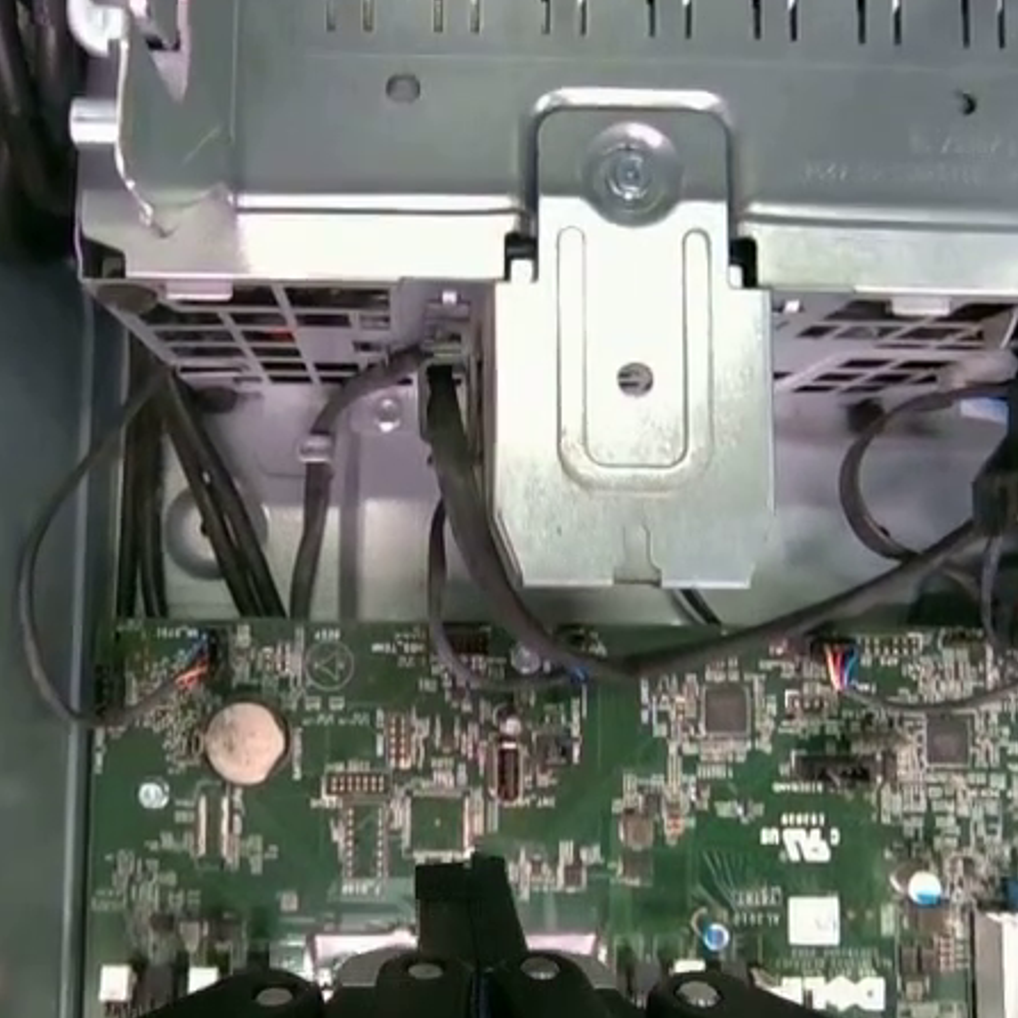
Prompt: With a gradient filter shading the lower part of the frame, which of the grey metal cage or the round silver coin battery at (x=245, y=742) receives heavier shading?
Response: the round silver coin battery

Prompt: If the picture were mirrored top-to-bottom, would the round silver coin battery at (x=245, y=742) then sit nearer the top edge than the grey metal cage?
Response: yes

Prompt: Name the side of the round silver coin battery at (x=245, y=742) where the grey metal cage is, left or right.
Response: right

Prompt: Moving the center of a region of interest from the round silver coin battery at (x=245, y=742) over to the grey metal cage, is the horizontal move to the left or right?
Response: right

